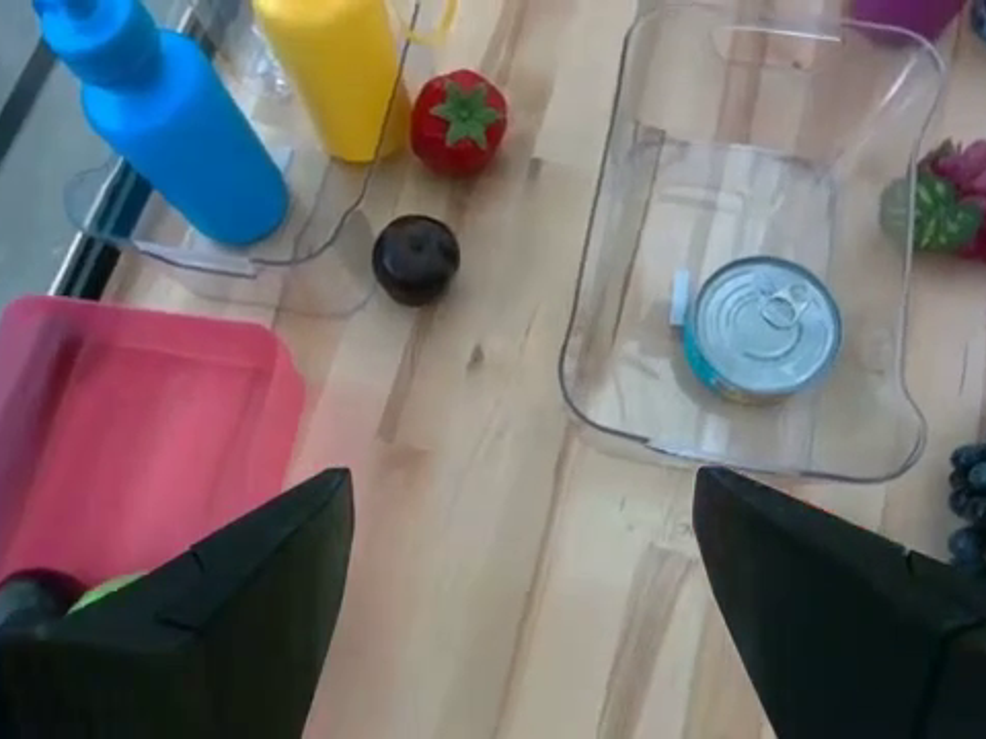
- Give me the width of the tin can at (761, 331), please. Reply in plain English.
- 8.4 cm
- Guess how far the small red fruit at (459, 109) is from the lens. Reply in plain English.
- Estimated at 42.6 cm.
- What gripper opening do I need for the small red fruit at (459, 109)? Reply in plain English.
- Looks like 6.2 cm.
